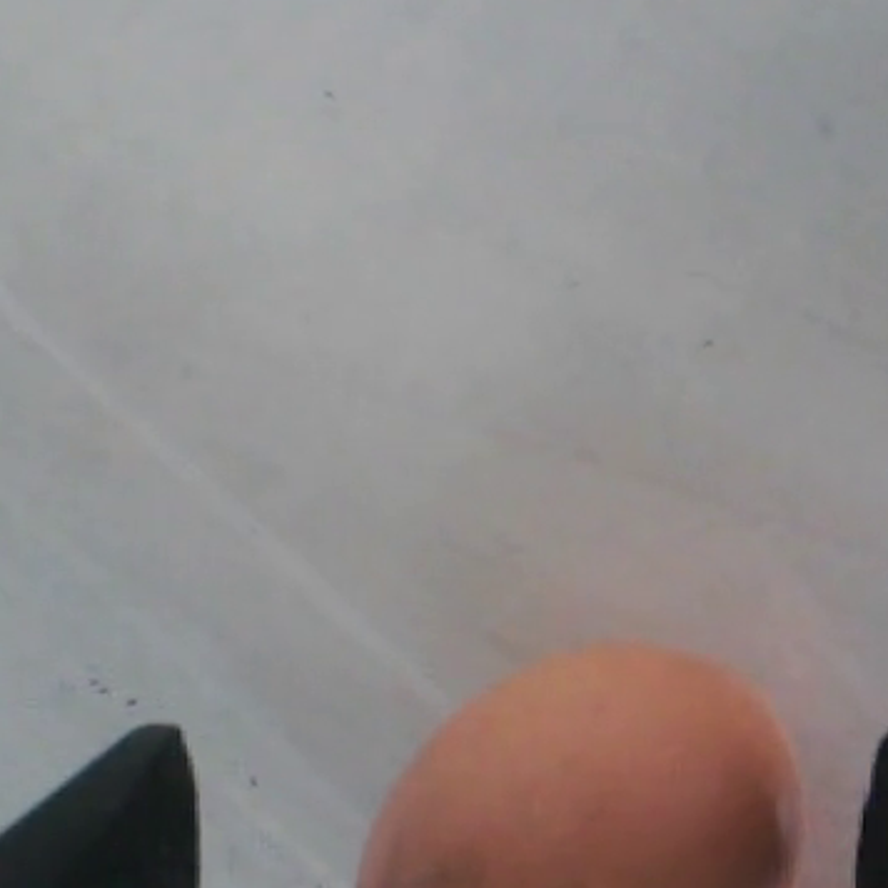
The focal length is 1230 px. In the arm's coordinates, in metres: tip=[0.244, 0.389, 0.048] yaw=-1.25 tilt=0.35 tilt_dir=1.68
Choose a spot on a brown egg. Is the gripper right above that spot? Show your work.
Brown egg: pixel (574, 869)
Spot straight below the gripper: (541, 806)
Gap right in the image ≈ 0.005 m
Gap up in the image ≈ -0.005 m
Image right, in the arm's axes = (cos(yaw), sin(yaw)) = (cos(-1.25), sin(-1.25)) = (0.315, -0.949)
Image up, in the arm's axes = (-sin(yaw), cos(yaw)) = (0.949, 0.315)
Move = gap right × image right + gap up × image up = 0.005 × (0.315, -0.949) + (-0.005) × (0.949, 0.315) = (-0.003, -0.006) m
Target = tip + move = (0.244, 0.389) + (-0.003, -0.006) = (0.241, 0.383) m
Length of the move = √((-0.003)² + (-0.006)²) = 0.007 m
Lined up (within 0.02 m)? 0.007 < 0.02, so yes
